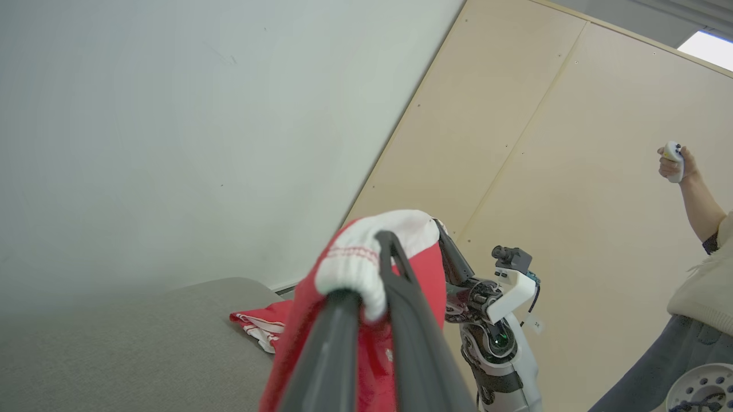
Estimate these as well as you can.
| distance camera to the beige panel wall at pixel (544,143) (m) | 1.052 |
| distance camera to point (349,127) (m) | 1.068 |
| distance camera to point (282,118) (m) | 0.798 |
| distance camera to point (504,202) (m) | 1.068 |
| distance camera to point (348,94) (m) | 0.974 |
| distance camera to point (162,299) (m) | 0.562 |
